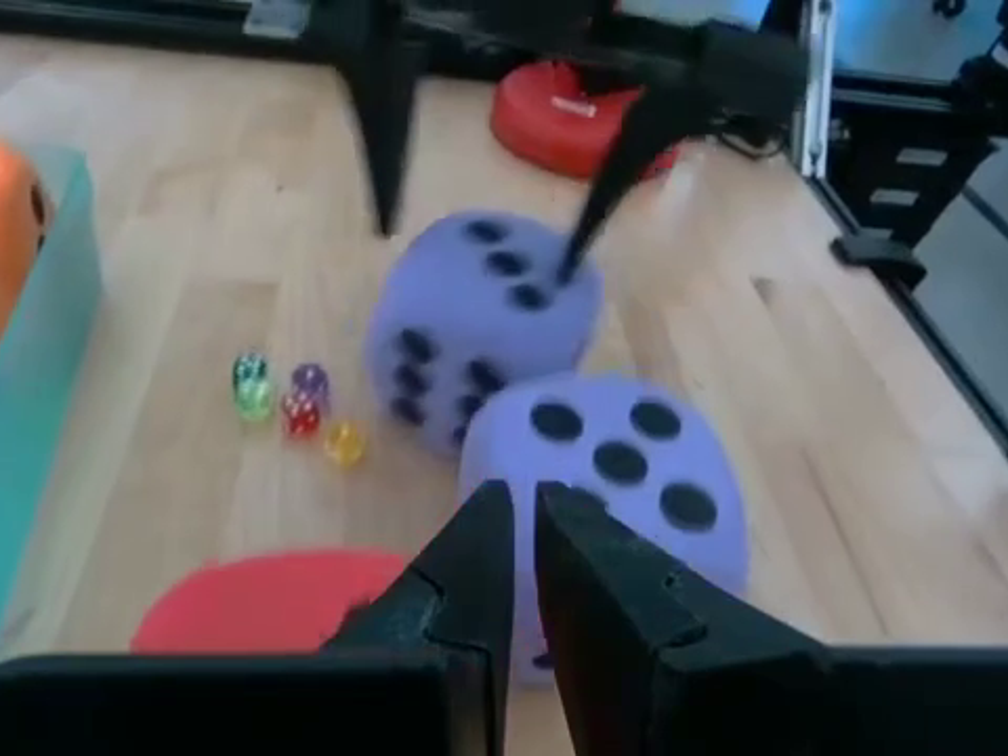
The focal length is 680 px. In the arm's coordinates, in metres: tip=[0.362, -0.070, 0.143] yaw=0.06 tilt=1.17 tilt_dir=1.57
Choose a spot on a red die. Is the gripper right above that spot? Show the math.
Red die: at (301, 418)
Spot straight below the gripper: below the image
Error right in the image ≈ -0.062 m
Error up in the image ≈ 0.139 m
Image right, in the arm's axes = (cos(yaw), sin(yaw)) = (cos(0.06), sin(0.06)) = (0.998, 0.060)
Image up, in the arm's axes = (-sin(yaw), cos(yaw)) = (-0.060, 0.998)
Move = error right × image right + error up × image up = -0.062 × (0.998, 0.060) + 0.139 × (-0.060, 0.998) = (-0.070, 0.135) m
New position = tip + move = (0.362, -0.070) + (-0.070, 0.135) = (0.292, 0.065) m
Length of the move = √((-0.070)² + 0.135²) = 0.152 m
Lined up (within 0.02 m)? 0.152 ≥ 0.02, so no
